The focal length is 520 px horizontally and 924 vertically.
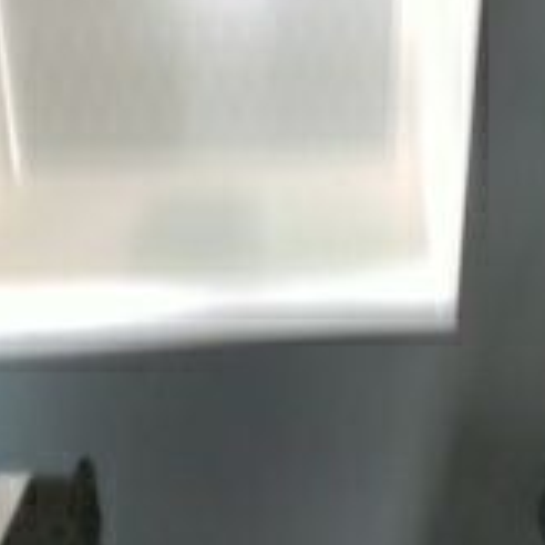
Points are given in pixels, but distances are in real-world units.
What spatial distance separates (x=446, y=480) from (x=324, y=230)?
6.3 centimetres

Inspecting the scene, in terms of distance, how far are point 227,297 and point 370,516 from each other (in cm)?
6.3

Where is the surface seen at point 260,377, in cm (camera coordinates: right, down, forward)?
(-0.3, 1.8, 15.9)

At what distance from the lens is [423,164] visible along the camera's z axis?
146 millimetres

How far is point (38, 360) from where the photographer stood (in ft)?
0.518

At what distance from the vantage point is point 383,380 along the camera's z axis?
15.9 centimetres

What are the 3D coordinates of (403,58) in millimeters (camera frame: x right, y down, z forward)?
(35, -32, 139)

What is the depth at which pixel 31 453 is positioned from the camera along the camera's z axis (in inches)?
6.49

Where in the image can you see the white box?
(220, 101)

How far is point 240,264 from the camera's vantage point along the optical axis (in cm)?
15.2

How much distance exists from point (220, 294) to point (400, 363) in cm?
5.5

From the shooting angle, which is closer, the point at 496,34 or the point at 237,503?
the point at 496,34

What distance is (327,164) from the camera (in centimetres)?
14.6

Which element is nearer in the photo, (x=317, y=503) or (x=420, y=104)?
(x=420, y=104)

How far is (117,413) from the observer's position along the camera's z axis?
16.1 cm

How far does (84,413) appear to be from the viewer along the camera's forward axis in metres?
0.161
